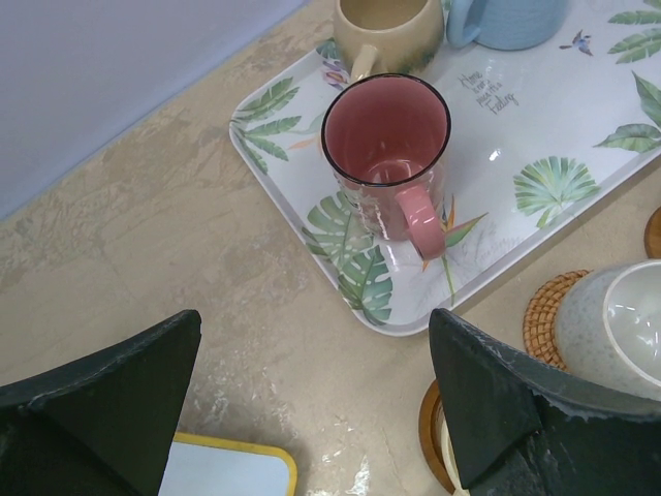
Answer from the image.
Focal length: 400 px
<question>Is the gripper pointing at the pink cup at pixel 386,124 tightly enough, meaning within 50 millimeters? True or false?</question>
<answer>False</answer>
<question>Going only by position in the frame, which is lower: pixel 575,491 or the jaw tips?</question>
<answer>Pixel 575,491</answer>
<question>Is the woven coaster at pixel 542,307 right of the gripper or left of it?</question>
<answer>right</answer>
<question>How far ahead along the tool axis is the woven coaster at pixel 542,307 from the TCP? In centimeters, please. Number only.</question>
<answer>10.3</answer>
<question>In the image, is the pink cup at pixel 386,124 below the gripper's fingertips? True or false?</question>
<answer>False</answer>
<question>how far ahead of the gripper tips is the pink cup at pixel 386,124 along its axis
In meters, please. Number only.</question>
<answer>0.208</answer>
